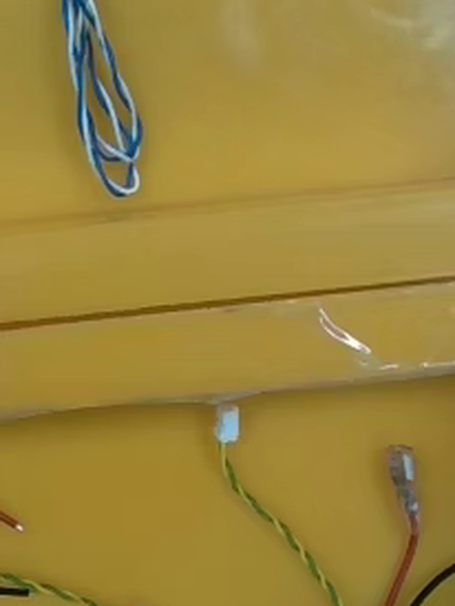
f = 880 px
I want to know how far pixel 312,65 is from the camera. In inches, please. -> 9 inches
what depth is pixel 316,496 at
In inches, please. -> 9 inches
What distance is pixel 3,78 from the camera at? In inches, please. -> 8 inches
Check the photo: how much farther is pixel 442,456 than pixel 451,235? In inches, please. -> 3 inches
